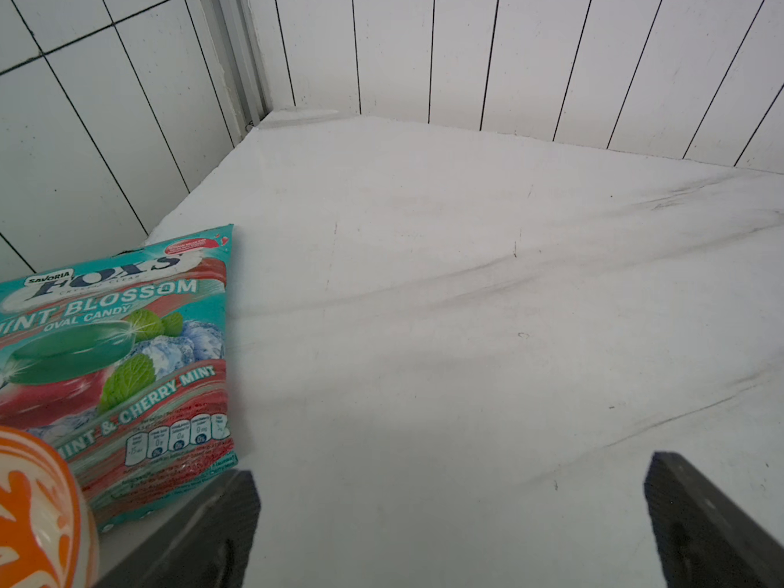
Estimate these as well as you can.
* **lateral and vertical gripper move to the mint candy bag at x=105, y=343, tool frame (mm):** 165 to the left and 38 down
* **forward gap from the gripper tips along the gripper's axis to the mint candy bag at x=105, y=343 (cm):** 10
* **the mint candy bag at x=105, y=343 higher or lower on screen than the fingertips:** higher
